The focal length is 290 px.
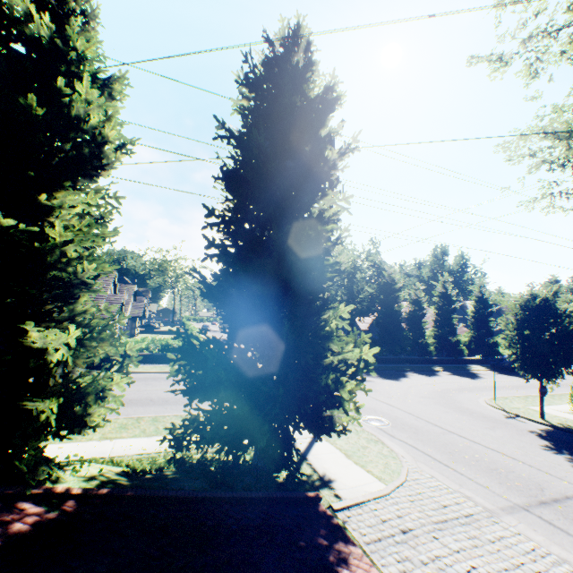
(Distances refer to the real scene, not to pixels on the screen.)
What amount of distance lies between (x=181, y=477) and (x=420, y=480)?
6.00 meters

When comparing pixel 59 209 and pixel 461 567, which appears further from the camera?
pixel 59 209

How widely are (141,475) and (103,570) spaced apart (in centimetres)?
253

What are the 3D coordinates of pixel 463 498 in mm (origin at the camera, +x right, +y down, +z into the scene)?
(4200, 5029, 6805)

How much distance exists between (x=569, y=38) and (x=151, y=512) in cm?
2517

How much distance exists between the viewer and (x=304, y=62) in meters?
8.05

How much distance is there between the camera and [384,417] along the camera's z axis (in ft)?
41.0

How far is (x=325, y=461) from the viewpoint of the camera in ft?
26.5

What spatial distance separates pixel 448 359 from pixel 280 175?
3382 cm

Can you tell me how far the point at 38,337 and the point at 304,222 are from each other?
6304 millimetres

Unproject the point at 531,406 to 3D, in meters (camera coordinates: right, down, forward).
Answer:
(13.49, 6.58, 15.78)

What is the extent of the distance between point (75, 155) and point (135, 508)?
7052 mm

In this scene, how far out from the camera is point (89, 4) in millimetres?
6578

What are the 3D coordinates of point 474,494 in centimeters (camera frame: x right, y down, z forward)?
(458, 508, 700)

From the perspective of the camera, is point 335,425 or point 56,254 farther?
point 335,425

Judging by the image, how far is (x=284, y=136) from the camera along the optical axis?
6621mm

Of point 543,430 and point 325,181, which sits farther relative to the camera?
point 543,430

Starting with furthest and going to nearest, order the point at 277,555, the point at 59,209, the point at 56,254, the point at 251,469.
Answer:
the point at 251,469 → the point at 59,209 → the point at 56,254 → the point at 277,555

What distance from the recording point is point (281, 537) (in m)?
4.98

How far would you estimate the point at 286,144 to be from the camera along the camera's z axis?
22.2ft

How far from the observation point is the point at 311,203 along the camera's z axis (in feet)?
21.8

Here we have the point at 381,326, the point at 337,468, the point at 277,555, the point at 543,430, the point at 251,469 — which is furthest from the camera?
the point at 381,326

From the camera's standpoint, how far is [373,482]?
7152 mm
